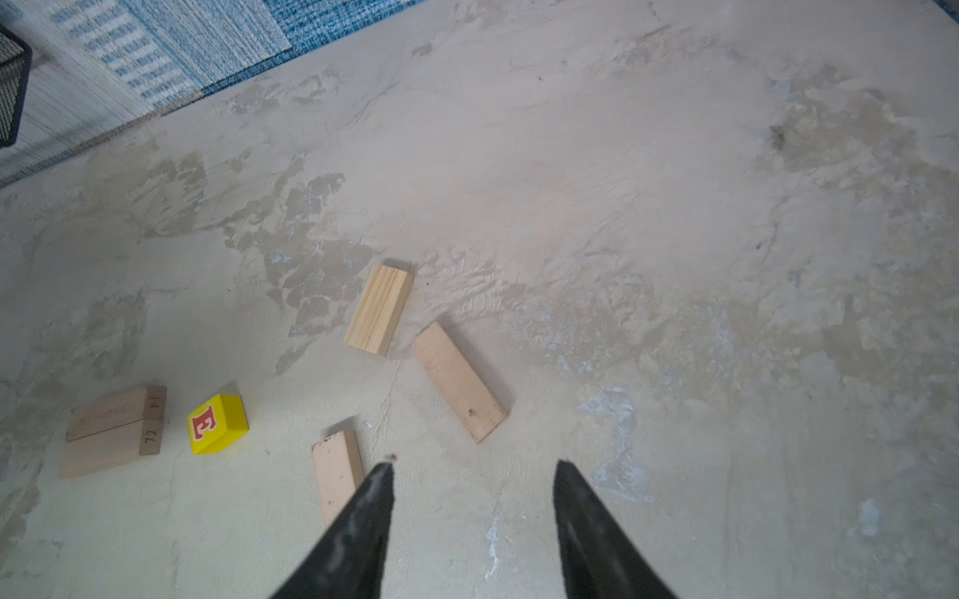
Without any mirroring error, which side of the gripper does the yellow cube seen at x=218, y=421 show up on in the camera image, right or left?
left
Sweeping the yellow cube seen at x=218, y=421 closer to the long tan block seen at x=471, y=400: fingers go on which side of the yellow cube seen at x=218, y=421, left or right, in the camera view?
left
